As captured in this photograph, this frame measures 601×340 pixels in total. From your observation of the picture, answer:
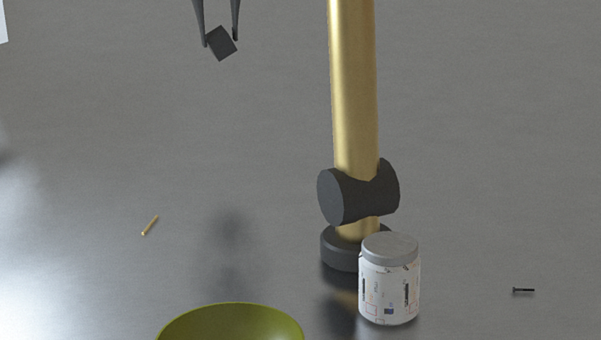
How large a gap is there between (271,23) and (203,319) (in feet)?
4.914

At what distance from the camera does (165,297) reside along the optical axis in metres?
1.312

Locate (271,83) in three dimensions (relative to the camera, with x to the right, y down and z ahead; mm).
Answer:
(-64, -188, 2126)

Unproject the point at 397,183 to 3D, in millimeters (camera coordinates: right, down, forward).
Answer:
(135, 18, 1346)

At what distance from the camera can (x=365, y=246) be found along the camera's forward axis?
4.012ft

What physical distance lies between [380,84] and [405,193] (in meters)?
0.557

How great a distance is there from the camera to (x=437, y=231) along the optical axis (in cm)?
147.4

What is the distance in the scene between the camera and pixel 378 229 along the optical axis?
138.0 centimetres

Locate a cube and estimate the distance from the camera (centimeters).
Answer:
(220, 43), 173.3 centimeters

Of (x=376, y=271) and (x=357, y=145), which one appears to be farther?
(x=357, y=145)

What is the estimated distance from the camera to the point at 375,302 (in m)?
1.223

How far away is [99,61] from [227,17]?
47.6 cm

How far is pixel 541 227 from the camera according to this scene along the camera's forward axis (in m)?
1.479

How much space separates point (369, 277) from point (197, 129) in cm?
75.3

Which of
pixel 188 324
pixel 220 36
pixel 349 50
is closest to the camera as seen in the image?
pixel 188 324

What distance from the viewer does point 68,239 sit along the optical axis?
1472 millimetres

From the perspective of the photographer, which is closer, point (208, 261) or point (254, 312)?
point (254, 312)

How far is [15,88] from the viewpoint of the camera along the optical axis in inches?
83.84
